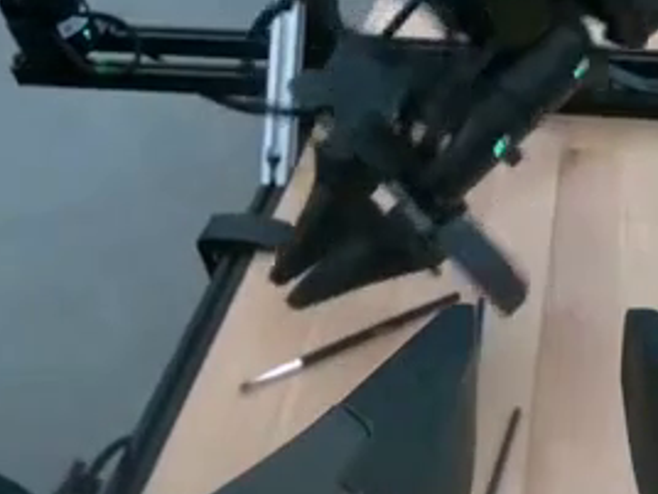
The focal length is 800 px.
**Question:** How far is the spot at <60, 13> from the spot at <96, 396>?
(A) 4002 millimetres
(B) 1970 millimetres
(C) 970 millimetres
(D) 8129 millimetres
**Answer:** (C)

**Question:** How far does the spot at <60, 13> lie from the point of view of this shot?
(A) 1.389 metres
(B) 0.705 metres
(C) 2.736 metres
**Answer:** (B)

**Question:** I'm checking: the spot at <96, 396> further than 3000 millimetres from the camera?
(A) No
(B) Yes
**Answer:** (A)

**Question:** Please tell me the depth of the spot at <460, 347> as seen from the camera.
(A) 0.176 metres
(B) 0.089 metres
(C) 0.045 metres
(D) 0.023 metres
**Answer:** (B)

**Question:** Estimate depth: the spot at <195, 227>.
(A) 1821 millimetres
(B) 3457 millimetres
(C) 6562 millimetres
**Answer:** (A)

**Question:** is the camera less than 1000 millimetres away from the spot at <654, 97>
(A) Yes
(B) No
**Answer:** (A)

